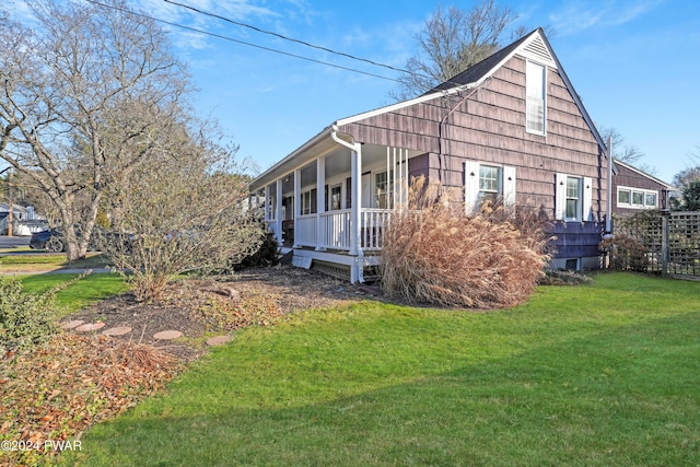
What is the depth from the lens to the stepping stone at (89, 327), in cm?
502.0
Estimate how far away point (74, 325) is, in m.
5.152
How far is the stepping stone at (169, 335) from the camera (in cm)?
470.5
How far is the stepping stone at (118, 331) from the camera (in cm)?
480.9
